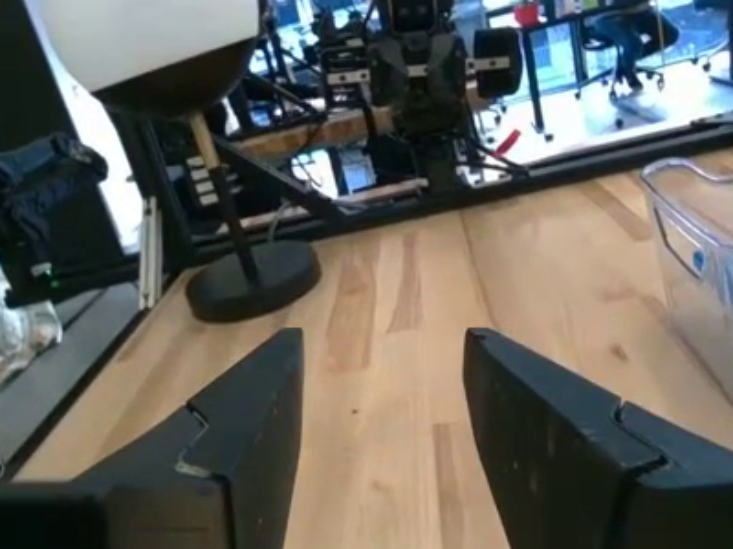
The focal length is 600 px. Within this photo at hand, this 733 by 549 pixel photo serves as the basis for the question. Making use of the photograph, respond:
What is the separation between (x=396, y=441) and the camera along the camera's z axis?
375 mm

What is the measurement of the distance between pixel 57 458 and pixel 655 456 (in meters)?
0.482

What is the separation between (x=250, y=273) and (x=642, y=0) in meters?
3.925

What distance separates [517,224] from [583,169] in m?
0.143

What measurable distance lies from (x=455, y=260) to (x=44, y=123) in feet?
9.482

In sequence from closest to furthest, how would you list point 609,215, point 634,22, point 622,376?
point 622,376 < point 609,215 < point 634,22

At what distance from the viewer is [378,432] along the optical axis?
387 mm

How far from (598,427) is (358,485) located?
0.300 m

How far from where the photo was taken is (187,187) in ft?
2.595

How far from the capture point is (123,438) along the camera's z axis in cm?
45.0

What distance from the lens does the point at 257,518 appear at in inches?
2.81

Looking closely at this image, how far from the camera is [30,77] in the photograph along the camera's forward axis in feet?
9.089

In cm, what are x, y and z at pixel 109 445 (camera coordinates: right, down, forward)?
(-19.6, 13.0, 44.4)

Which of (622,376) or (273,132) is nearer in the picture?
(622,376)

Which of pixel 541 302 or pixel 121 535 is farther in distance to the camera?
pixel 541 302

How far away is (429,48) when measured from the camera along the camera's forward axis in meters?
0.544

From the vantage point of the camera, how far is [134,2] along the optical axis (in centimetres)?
48.6

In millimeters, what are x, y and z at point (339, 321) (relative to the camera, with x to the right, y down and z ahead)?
(-25, 42, 544)

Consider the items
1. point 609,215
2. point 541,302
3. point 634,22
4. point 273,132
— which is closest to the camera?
point 541,302

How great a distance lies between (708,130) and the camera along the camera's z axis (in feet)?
2.381

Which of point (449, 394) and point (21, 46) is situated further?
point (21, 46)

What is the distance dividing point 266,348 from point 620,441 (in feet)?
0.175

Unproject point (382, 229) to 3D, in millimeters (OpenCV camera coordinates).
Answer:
(19, -56, 745)
